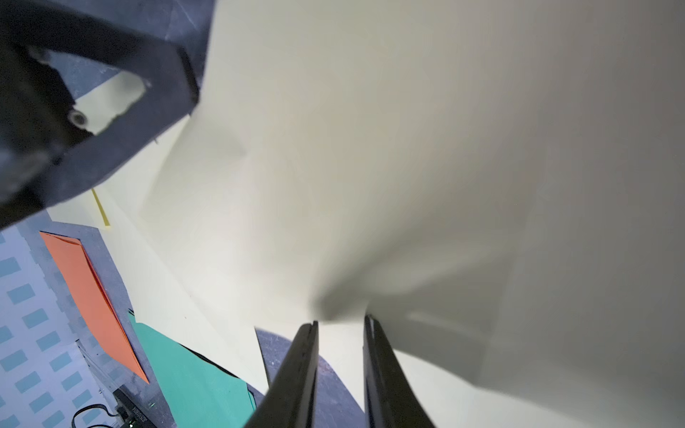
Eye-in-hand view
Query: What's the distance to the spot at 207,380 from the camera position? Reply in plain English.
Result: The spot at 207,380 lies at roughly 21.0 cm from the camera.
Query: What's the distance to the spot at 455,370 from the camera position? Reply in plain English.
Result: The spot at 455,370 lies at roughly 8.5 cm from the camera.
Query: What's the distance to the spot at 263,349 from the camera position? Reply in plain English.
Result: The spot at 263,349 lies at roughly 14.6 cm from the camera.
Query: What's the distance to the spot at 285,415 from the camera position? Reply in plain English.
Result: The spot at 285,415 lies at roughly 6.0 cm from the camera.
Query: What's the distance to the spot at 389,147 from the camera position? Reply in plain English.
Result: The spot at 389,147 lies at roughly 7.2 cm from the camera.
